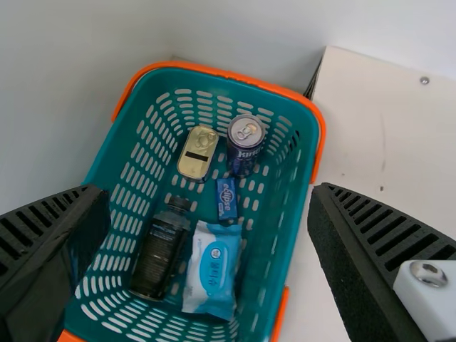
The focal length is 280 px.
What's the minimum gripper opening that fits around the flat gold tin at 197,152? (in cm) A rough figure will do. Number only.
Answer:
5
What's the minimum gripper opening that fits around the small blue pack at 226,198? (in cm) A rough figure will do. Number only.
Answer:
3
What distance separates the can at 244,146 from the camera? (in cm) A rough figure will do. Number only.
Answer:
40
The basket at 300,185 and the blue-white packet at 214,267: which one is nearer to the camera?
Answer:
basket
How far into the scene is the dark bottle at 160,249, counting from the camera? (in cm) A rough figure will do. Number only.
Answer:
43
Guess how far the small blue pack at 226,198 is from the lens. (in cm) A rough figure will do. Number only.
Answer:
50
